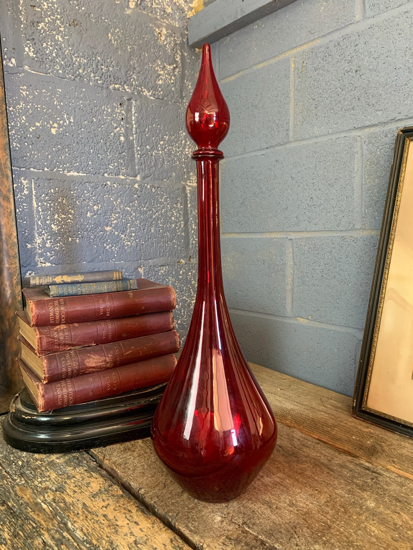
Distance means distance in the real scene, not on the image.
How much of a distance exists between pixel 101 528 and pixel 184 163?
0.85 m

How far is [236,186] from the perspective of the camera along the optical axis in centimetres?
99

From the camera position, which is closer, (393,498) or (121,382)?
(393,498)

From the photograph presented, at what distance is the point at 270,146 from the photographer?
892 millimetres

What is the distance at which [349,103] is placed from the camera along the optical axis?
2.42 ft

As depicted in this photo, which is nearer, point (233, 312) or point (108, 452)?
point (108, 452)

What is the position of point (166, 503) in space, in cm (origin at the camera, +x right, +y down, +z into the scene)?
(-5, 27, 44)

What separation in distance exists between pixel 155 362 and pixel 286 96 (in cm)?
64

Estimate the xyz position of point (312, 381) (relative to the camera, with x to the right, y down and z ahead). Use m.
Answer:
(0.24, 0.24, 0.86)

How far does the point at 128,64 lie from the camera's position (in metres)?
0.90

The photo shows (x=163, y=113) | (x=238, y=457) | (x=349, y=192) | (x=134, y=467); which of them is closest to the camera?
(x=238, y=457)

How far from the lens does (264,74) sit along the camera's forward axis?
2.91 feet

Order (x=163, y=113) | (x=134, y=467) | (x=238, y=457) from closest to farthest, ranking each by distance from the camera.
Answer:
(x=238, y=457) → (x=134, y=467) → (x=163, y=113)

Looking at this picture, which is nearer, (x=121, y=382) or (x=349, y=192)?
(x=121, y=382)

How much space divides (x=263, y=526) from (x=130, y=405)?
275 mm

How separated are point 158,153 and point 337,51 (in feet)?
1.52

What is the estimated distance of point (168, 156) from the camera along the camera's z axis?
1.00m

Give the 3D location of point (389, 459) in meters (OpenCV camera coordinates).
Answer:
(0.25, 0.26, 0.52)

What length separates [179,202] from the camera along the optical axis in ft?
3.36

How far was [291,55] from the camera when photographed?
2.70 ft

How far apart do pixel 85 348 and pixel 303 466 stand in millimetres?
360

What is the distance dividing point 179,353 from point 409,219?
0.64 meters

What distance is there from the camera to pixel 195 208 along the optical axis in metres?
1.07
